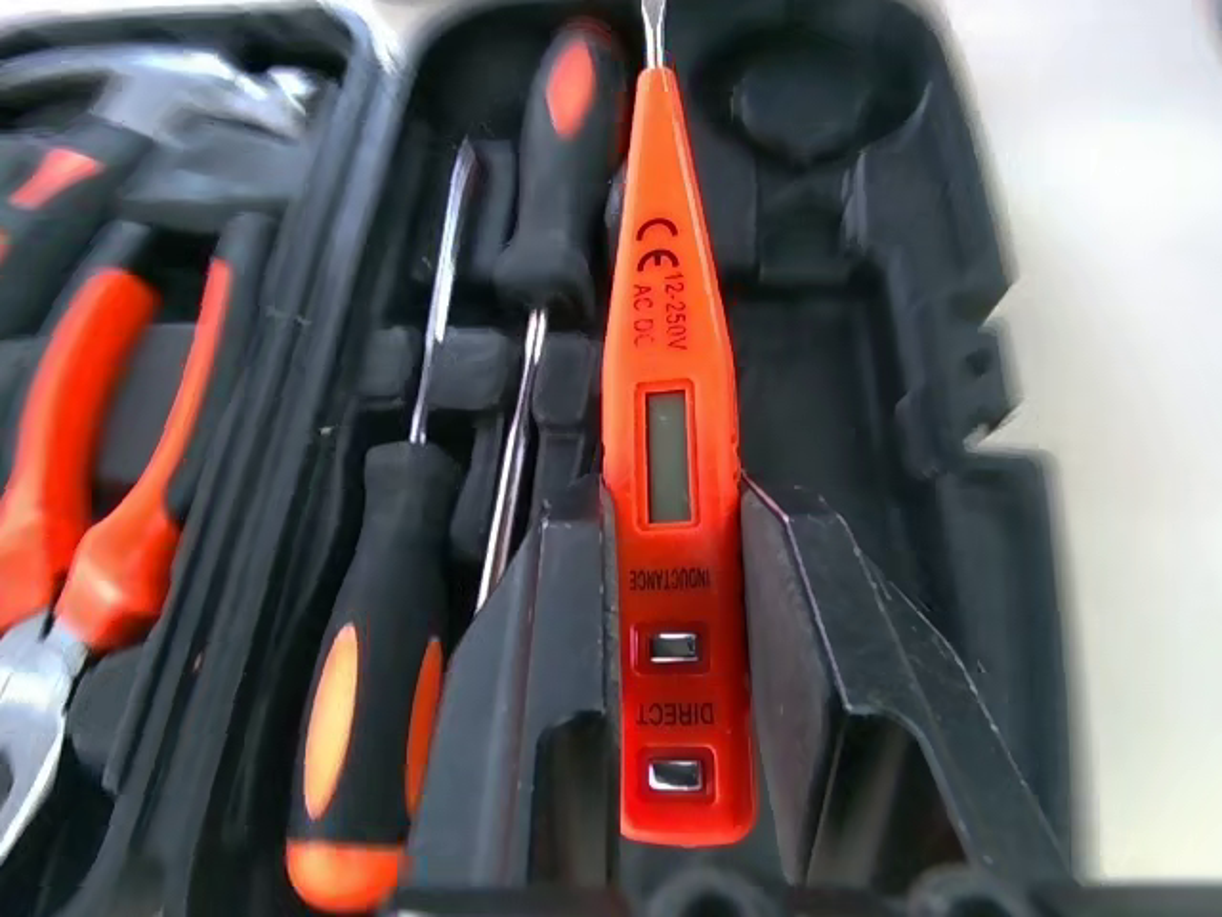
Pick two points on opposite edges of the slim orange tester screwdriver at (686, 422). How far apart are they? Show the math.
Real span ≈ 1.7 cm
Edges: (603, 426), (735, 420)
Apparent span = √((735 - 603)² + (426 - 420)²) = 132 px
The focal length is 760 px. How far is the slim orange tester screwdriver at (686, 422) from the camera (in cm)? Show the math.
Depth = focal length × real span / apparent span = 760 × 1.7 / 132 = 9.8 cm
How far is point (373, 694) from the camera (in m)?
0.132
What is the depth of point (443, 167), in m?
0.195
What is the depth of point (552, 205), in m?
0.172
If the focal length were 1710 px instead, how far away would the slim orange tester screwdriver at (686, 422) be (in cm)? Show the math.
Depth = focal length × real span / apparent span = 1710 × 1.7 / 132 = 22.0 cm
